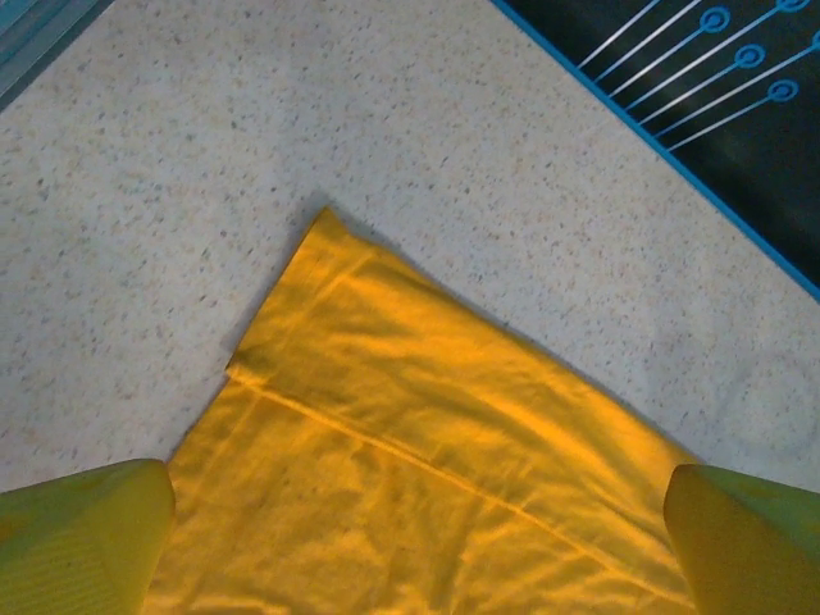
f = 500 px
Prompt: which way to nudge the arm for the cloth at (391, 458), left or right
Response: Left

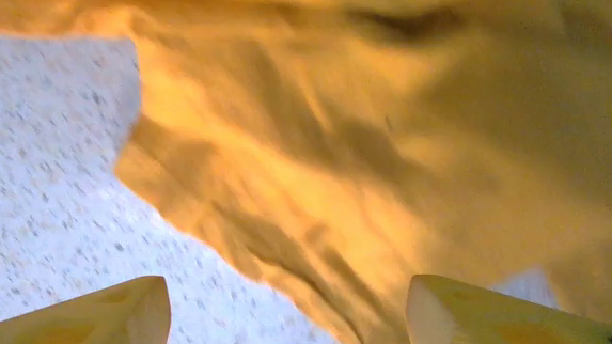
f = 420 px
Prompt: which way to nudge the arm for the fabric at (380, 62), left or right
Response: Right

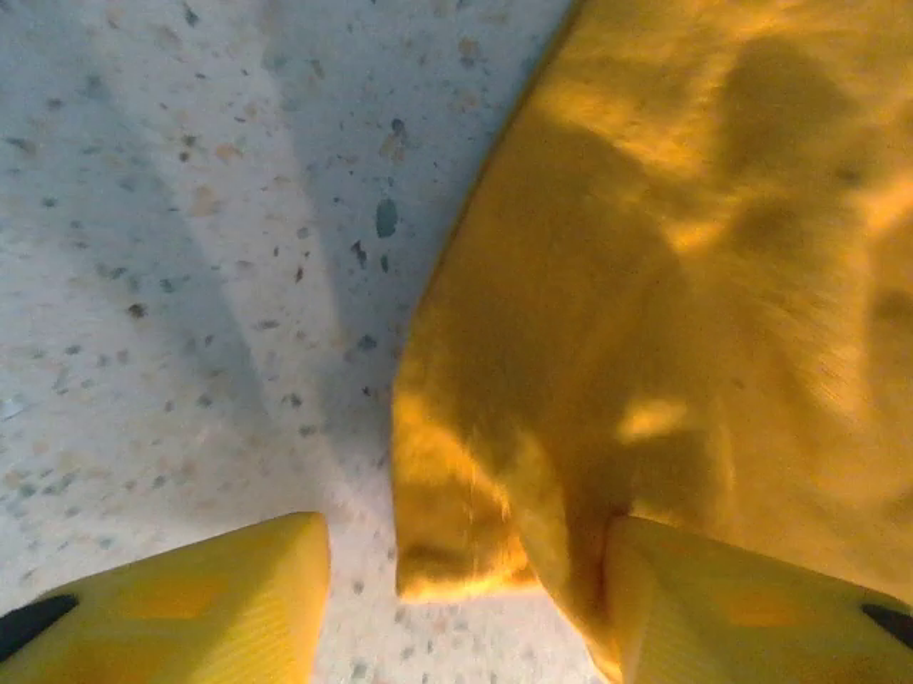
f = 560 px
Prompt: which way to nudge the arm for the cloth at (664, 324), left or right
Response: Right

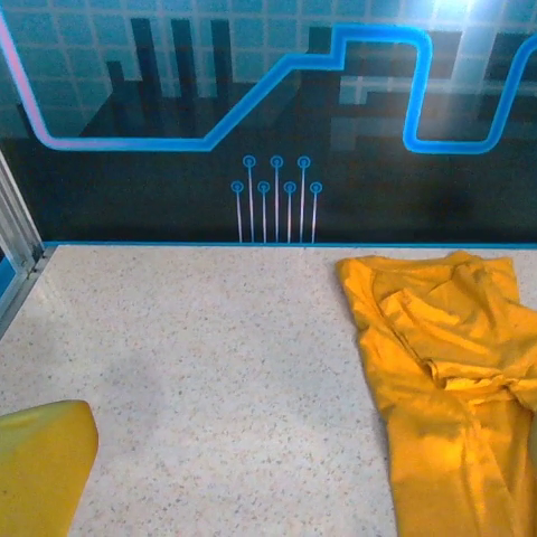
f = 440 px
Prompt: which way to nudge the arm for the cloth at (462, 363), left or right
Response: Right

